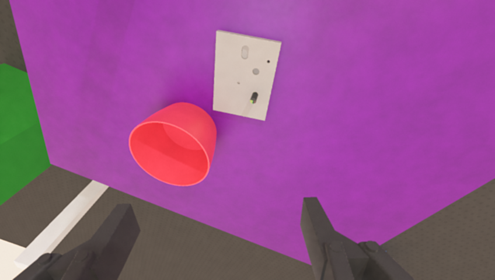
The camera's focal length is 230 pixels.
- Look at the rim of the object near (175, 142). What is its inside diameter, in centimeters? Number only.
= 17.6
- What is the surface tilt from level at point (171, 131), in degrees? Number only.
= 0
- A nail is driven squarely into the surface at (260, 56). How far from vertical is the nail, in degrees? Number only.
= 0
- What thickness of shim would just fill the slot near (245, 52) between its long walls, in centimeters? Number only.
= 1.4
